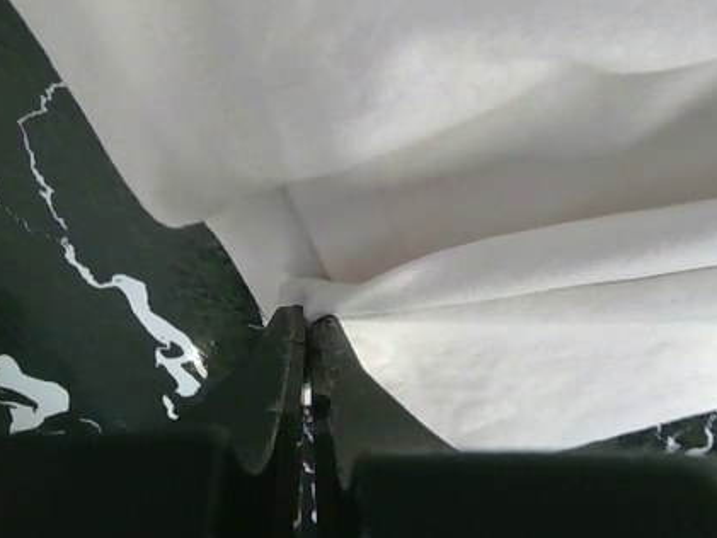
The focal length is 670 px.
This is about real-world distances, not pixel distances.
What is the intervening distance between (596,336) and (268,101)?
10.4 cm

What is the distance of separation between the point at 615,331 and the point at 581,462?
151 millimetres

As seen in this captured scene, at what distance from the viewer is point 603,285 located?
0.16 m

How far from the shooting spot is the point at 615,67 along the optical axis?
0.13 m

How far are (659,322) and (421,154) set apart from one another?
79 millimetres

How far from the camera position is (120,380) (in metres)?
0.20

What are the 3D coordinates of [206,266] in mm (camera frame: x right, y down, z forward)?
(-38, -1, 166)

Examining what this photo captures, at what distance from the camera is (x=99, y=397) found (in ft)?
0.66

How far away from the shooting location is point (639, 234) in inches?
5.96

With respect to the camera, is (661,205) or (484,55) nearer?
(484,55)

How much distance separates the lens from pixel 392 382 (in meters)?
0.18

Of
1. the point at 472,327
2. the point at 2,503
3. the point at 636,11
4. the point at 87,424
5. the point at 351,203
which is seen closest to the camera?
the point at 2,503

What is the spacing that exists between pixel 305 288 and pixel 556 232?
0.192 ft

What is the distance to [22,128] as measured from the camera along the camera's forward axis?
136 mm

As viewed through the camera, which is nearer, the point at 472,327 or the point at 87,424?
the point at 472,327

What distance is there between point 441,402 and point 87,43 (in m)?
0.13

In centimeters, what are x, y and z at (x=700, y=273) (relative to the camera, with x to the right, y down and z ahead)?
(8.0, 0.1, 15.9)

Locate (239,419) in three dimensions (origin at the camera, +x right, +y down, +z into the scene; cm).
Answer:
(-1.5, 1.9, 8.3)

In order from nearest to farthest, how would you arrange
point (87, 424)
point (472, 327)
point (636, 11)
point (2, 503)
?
point (2, 503) < point (636, 11) < point (472, 327) < point (87, 424)

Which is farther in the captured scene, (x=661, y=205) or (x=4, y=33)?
(x=661, y=205)

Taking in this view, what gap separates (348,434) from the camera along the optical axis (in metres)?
0.08

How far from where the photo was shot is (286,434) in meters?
0.08

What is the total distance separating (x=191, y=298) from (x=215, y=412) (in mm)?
93
